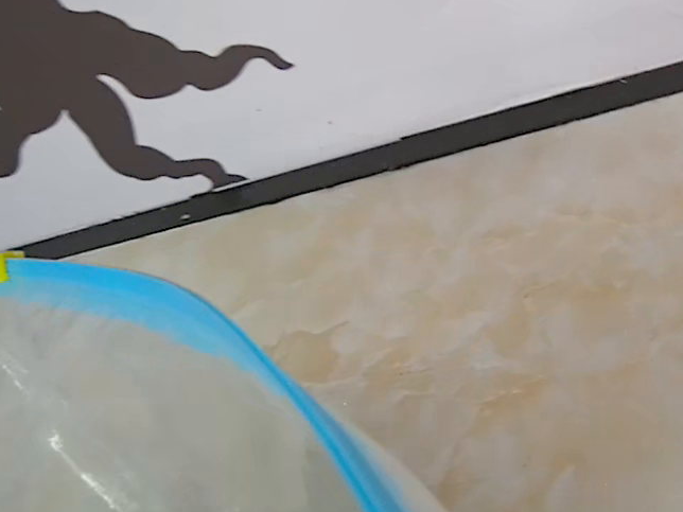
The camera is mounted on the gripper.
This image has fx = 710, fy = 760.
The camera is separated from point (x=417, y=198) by 38 cm.
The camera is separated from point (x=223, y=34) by 42 cm.
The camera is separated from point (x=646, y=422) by 26 cm.
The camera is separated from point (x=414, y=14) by 39 cm.
